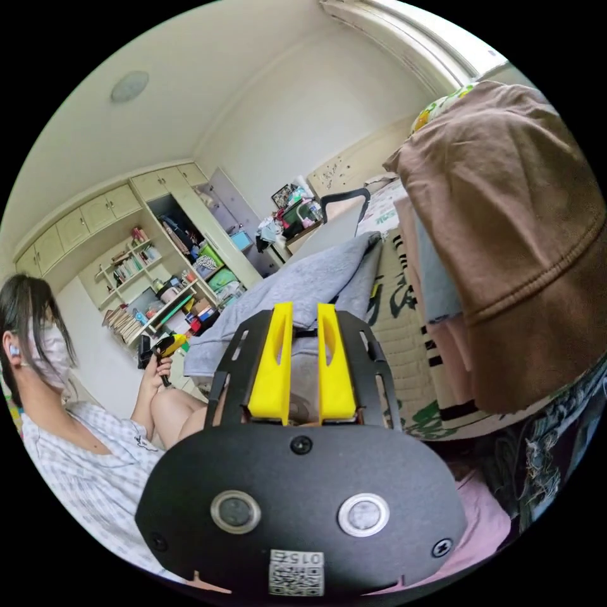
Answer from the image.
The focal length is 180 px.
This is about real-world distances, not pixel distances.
The distance from pixel (x=271, y=239) to pixel (x=231, y=216) is 4.6 feet.
Pixel (x=231, y=216) is farther from the camera than pixel (x=376, y=320) by 9.3 feet.
Along the optical axis, pixel (x=193, y=293) is offset behind pixel (x=180, y=417) by 6.2 feet.
Pixel (x=167, y=276) appears at a camera distance of 8.1 feet.
The vector from pixel (x=180, y=417) to pixel (x=167, y=276) has a length of 9.6 feet.
